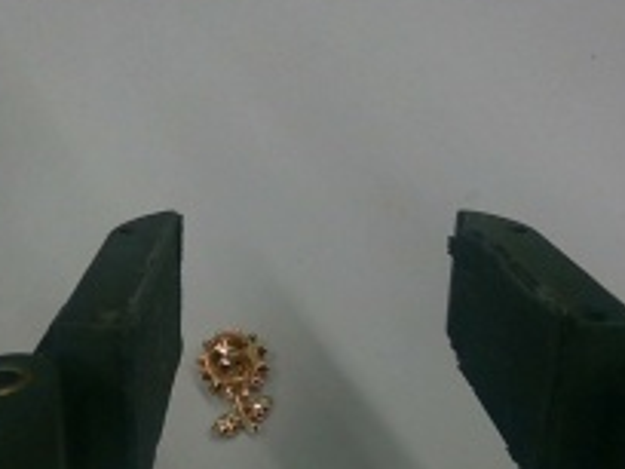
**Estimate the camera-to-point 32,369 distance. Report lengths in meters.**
Around 0.065 metres

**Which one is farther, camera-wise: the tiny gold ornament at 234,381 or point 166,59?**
Point 166,59

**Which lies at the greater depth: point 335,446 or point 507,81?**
Point 507,81

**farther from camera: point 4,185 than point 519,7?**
Nope

